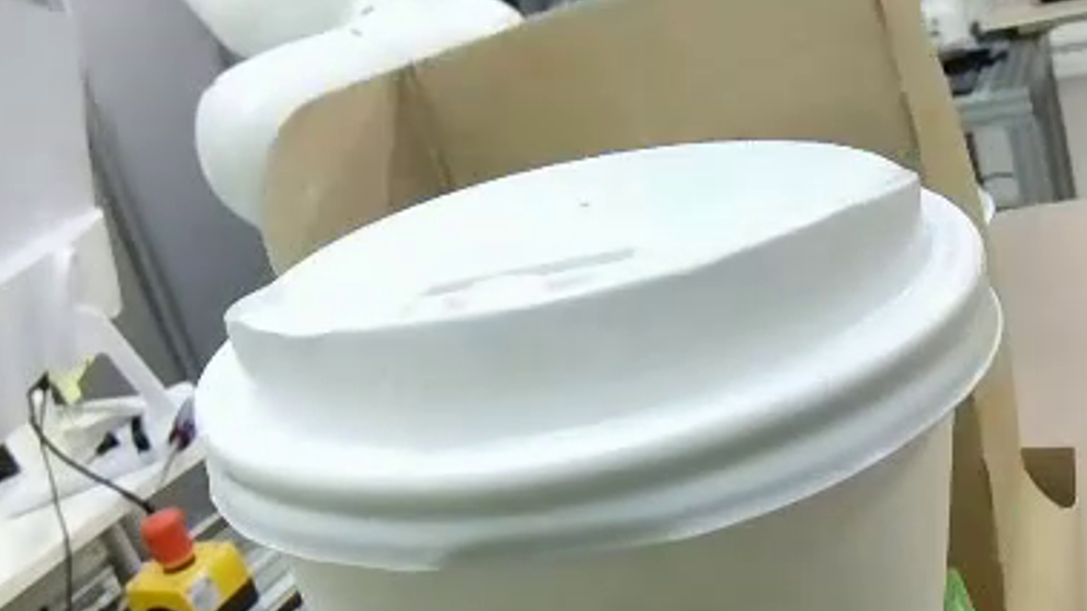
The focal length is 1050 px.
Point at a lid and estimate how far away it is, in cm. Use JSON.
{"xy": [620, 348], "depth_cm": 7.3}
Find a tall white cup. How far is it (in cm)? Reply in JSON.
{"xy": [589, 434], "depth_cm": 7.3}
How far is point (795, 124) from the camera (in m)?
0.155
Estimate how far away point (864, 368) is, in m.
0.075
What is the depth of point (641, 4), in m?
0.153
